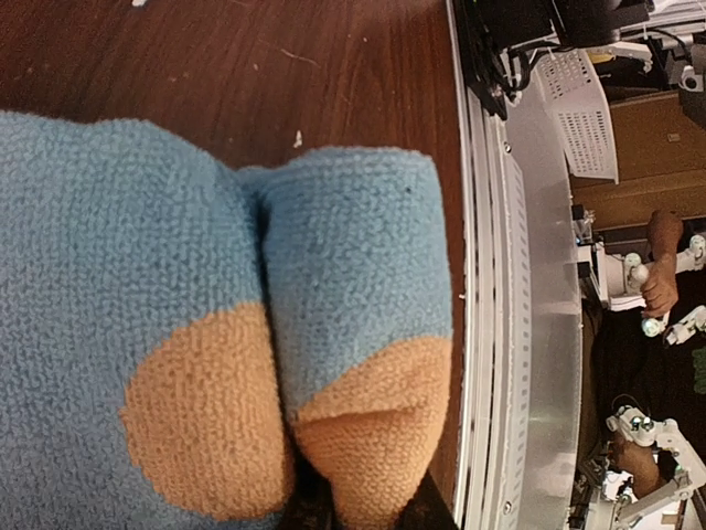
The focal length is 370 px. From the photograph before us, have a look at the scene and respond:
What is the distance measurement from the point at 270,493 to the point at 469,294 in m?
0.15

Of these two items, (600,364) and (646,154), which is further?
(646,154)

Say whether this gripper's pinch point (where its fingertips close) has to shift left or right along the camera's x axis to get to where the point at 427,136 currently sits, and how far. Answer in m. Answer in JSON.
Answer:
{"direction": "right", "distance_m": 0.032}

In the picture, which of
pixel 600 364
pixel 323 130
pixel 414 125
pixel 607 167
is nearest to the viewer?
pixel 323 130

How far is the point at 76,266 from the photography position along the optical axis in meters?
0.05

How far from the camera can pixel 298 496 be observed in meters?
0.07

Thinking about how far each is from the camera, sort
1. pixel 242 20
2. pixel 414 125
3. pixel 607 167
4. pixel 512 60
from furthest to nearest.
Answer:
pixel 607 167 → pixel 512 60 → pixel 414 125 → pixel 242 20

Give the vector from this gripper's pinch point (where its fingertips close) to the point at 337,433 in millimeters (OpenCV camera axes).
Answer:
(-6, -23, -26)

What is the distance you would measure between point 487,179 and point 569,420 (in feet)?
1.39

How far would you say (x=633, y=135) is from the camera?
187.9 centimetres

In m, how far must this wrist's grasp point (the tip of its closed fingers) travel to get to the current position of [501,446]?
0.17

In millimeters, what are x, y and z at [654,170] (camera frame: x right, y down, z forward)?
(1892, -683, 1825)

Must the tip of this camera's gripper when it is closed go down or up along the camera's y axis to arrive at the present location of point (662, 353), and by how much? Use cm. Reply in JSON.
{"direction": "down", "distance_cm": 14.4}

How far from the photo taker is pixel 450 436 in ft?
0.55

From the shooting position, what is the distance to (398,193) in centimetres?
6.2

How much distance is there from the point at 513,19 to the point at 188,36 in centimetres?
28.5

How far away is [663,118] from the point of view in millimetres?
1739

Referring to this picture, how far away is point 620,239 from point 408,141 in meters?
2.58

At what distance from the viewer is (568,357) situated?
45.6 cm

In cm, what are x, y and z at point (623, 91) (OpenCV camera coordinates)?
(178.9, -126.6, 189.2)

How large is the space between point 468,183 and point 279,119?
13.9 centimetres

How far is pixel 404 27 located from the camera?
0.18 m

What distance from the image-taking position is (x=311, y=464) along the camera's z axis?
0.236 ft

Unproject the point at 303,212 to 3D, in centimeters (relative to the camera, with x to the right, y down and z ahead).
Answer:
(-1.0, -1.1, 6.1)

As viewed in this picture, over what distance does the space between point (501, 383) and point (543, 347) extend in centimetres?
13.0

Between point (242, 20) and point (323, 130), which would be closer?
point (242, 20)

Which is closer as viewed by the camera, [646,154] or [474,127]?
[474,127]
